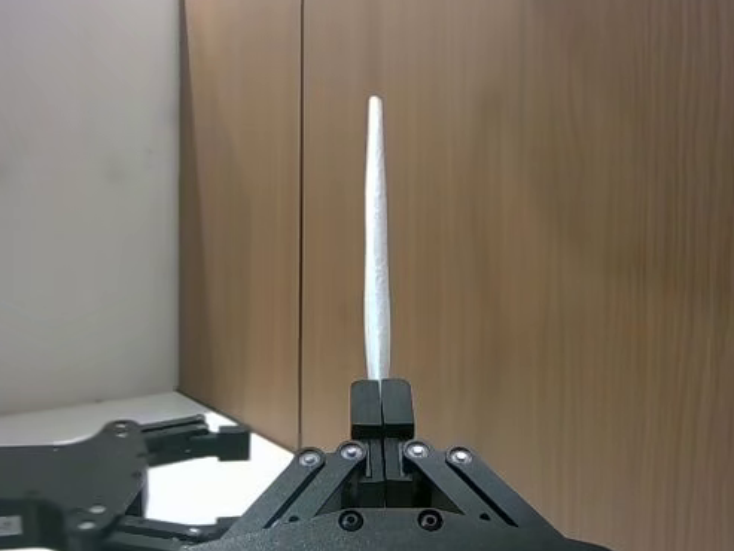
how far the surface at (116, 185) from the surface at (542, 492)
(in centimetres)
78.3
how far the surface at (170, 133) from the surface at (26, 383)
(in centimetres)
45.7
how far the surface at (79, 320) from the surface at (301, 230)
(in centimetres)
45.5
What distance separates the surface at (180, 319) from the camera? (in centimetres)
101.3
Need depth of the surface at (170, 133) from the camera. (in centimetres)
96.9
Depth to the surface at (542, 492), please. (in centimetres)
43.2
